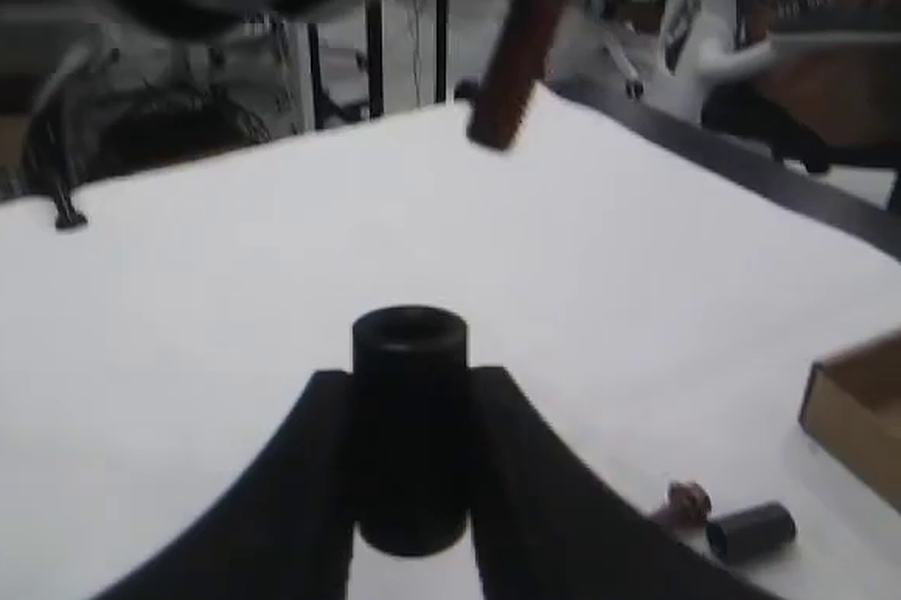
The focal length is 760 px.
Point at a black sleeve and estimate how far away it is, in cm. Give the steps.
Location: (409, 420)
Edges: (410, 305), (410, 557)
Span in the image = 557 − 305 = 252 px
Real span ≈ 3.6 cm
Distance = focal length × real span ÷ span in the image = 760 × 3.6 ÷ 252 = 10.9 cm
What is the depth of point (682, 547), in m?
0.07
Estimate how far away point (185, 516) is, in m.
0.35
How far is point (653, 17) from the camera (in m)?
2.89
